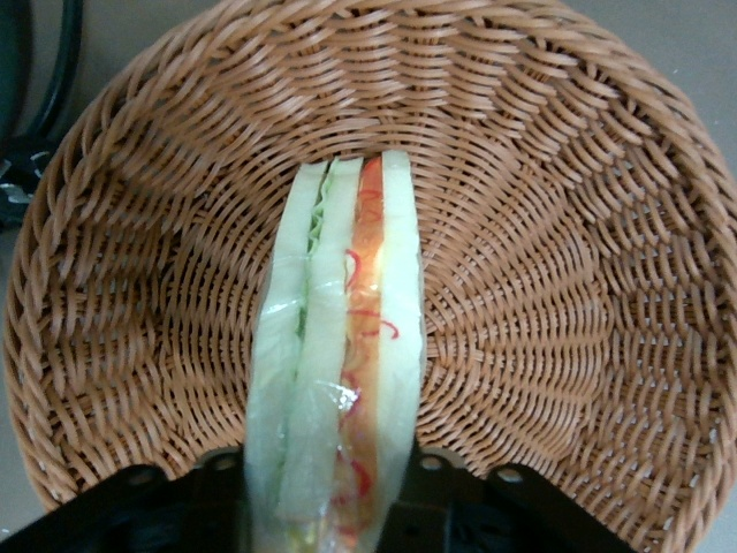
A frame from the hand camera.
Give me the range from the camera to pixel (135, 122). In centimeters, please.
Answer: Depth: 15.9 centimeters.
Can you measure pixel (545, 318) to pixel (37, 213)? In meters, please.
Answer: It's about 0.211 meters.
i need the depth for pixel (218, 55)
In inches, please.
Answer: The camera is 6.2 inches from pixel (218, 55).
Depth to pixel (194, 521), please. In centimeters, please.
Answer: 8.8 centimeters from the camera.
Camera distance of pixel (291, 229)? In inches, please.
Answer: The camera is 6.4 inches from pixel (291, 229).
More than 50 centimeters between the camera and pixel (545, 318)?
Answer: no
